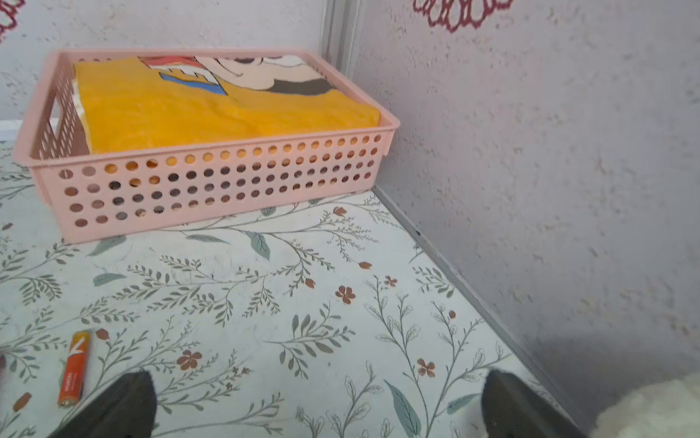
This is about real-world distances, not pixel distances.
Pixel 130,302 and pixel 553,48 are 38.1 centimeters apart.
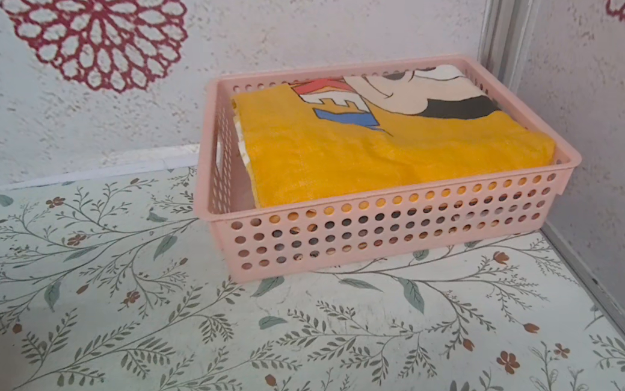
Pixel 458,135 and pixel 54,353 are 38.8 centimeters apart.
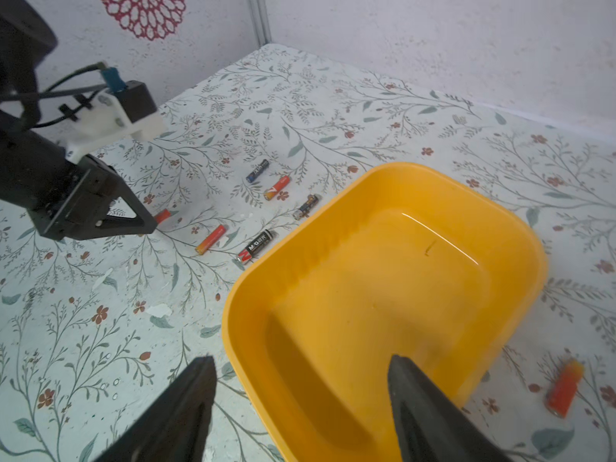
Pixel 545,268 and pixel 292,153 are 32.5 centimeters apart.
